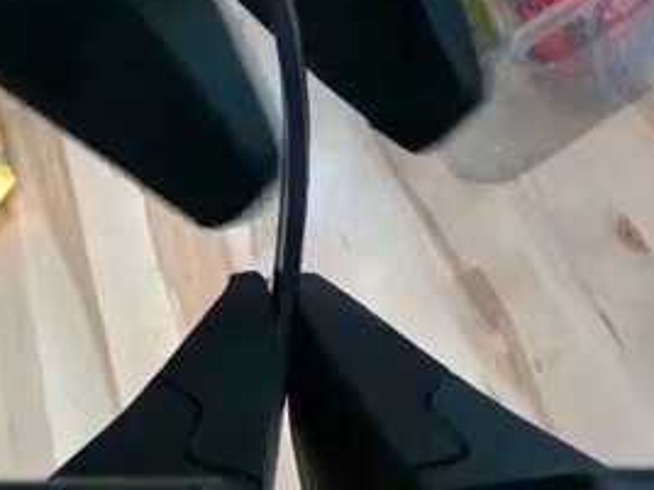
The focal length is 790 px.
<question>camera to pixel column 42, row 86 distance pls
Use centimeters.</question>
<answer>Depth: 6.9 centimeters.</answer>
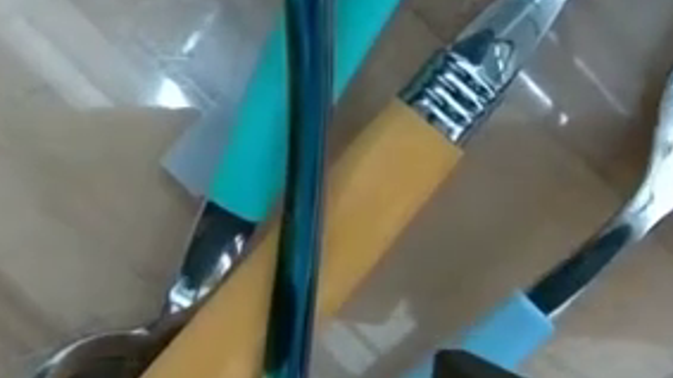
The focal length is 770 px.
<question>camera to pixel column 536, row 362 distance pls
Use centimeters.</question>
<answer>Depth: 13.4 centimeters.</answer>
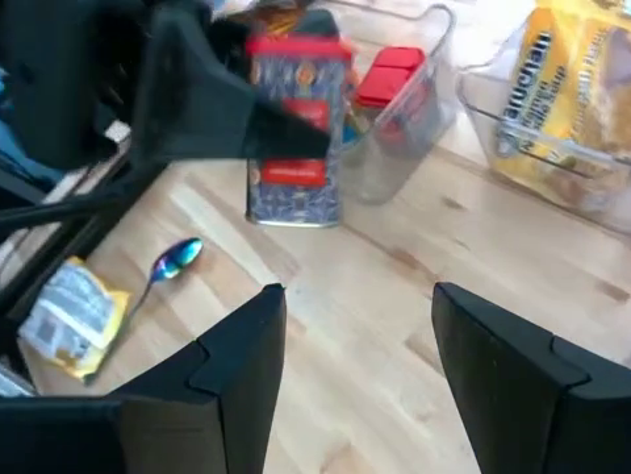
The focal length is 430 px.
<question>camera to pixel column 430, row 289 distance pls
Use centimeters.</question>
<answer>Depth: 36.6 centimeters.</answer>
